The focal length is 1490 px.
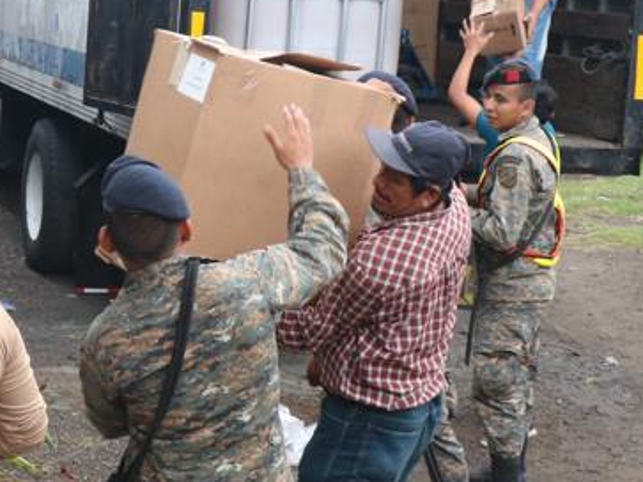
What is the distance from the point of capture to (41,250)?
30.0 feet

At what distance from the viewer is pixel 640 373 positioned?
26.8ft

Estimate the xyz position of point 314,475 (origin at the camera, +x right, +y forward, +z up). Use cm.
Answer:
(-2, 397, -61)

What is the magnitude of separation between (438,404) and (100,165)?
4.85 meters

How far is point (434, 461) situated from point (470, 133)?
280 cm

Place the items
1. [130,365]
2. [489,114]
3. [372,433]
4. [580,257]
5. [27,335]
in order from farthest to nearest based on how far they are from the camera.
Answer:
[580,257] > [27,335] > [489,114] > [372,433] > [130,365]

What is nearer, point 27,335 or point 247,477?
point 247,477

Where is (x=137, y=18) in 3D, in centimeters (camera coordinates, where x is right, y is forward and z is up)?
(-89, 715, 108)

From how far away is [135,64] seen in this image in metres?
7.22

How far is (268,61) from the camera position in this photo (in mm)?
4282

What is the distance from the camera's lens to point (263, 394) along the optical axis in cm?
334

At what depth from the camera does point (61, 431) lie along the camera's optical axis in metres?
6.26

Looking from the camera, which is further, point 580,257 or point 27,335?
point 580,257

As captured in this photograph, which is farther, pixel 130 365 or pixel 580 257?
pixel 580 257

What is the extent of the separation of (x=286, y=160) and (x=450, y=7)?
16.7 ft

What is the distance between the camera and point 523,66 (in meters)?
5.39

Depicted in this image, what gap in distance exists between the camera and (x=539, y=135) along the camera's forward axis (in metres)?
5.43

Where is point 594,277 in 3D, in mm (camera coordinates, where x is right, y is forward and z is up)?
(1827, 10463, -235)

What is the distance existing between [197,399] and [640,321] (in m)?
6.42

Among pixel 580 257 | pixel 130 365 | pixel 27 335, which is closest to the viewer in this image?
pixel 130 365

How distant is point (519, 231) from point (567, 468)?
5.17 feet

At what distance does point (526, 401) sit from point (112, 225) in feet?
9.09

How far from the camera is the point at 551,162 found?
17.8ft
